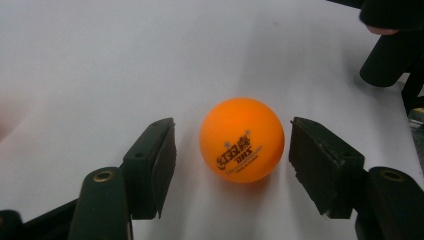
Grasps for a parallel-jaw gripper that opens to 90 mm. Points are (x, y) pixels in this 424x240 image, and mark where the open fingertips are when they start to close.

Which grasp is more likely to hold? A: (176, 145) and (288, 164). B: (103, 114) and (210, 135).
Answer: A

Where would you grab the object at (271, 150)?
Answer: [[180, 132], [290, 182]]

